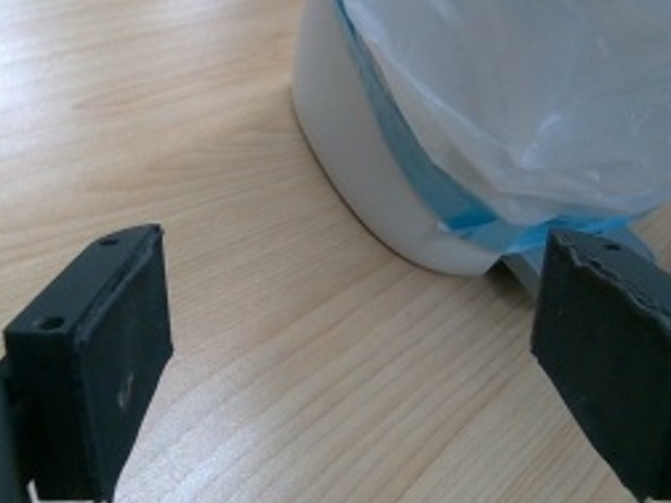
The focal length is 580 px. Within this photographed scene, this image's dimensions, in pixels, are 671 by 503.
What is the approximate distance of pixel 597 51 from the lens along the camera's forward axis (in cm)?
15.7

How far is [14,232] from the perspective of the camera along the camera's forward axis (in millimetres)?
229

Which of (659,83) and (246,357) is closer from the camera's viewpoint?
(659,83)

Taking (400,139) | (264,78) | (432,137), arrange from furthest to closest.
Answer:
(264,78)
(400,139)
(432,137)

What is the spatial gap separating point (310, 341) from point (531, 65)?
127mm

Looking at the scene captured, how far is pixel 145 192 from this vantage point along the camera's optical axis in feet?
0.852

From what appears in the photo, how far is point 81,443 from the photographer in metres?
0.073

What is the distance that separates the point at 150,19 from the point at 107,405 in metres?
0.327

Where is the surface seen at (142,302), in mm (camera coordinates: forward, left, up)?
(93, 31, -8)

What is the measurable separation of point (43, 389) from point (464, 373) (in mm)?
191

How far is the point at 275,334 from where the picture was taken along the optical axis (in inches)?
8.96

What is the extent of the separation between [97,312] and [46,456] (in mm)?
20

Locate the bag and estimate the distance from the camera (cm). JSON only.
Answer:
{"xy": [605, 75], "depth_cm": 16.2}

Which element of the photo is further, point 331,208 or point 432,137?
point 331,208

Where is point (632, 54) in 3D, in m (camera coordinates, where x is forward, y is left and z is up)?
(0.155, -0.078, 0.051)

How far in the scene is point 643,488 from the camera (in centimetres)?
8.2

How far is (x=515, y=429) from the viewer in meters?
0.226

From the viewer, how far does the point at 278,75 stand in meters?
0.344
